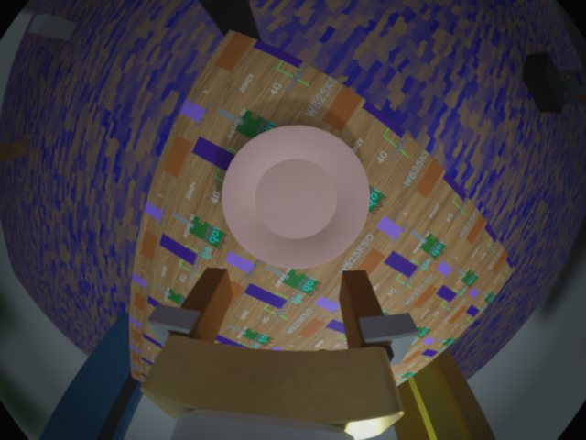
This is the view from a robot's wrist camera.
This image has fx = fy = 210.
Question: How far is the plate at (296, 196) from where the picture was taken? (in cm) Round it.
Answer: 28 cm

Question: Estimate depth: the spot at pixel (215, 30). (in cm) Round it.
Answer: 75 cm

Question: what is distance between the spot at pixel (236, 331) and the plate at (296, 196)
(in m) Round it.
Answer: 0.29 m

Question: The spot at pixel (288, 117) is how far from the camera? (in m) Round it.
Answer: 0.25 m

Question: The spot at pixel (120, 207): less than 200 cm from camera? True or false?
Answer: True

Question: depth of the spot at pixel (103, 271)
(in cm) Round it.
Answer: 127 cm

